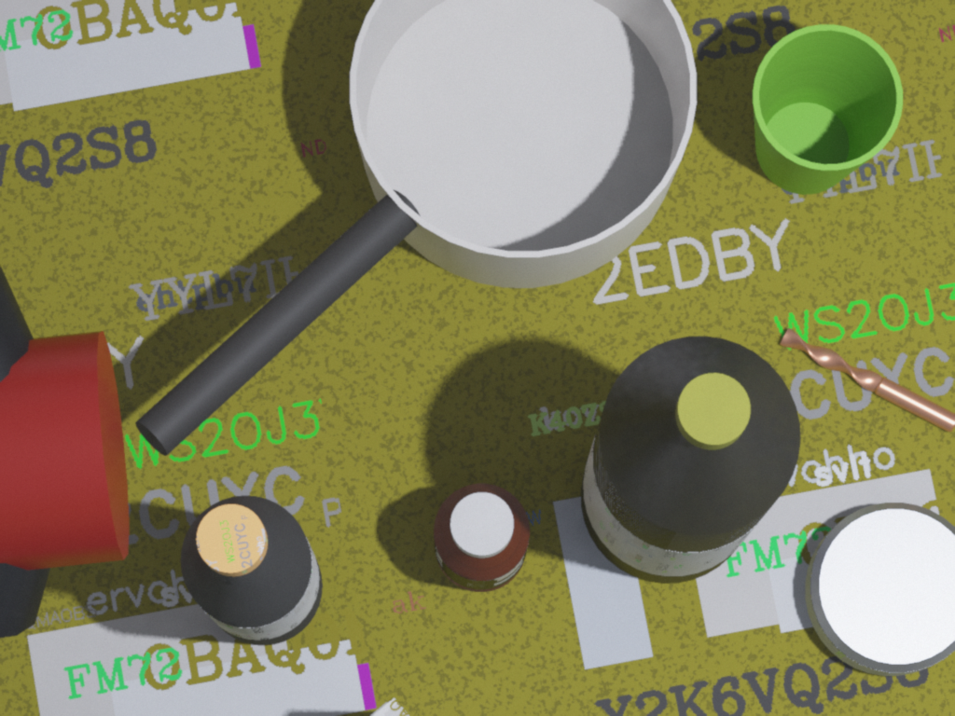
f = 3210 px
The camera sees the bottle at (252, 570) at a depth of 4.6 feet.
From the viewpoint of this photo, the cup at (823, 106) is 5.5 feet away.
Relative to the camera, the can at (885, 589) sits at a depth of 5.2 feet.
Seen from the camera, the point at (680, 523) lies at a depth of 4.6 feet.
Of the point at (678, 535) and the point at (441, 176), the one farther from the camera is the point at (441, 176).
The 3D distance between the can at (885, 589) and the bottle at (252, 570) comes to 1.2 feet.
